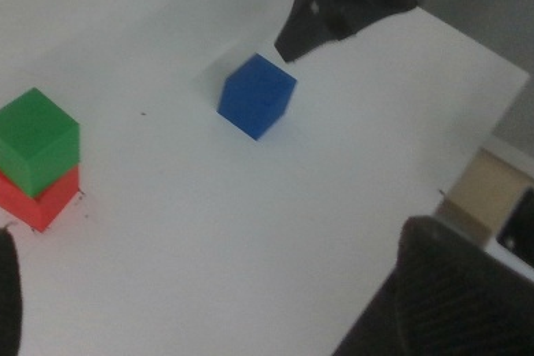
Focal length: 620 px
(1) How far ahead along the tool axis is the green cube from the TCP? A rough figure will do. Spell it out.
Solution: thirty centimetres
(2) Quick one: lateral offset from the jaws to the green cube? A rough figure will do. Spell it out.
Solution: eleven centimetres to the left
